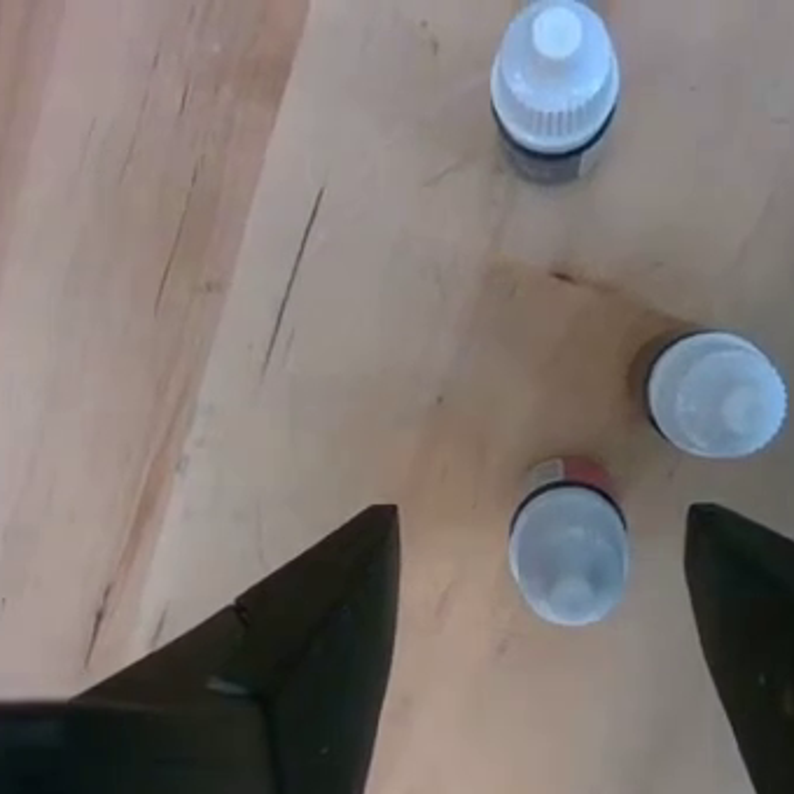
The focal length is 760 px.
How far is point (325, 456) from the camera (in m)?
0.14
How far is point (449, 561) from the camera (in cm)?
14.5
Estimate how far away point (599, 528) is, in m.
0.11
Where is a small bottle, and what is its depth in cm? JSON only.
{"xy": [554, 73], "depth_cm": 9.4}
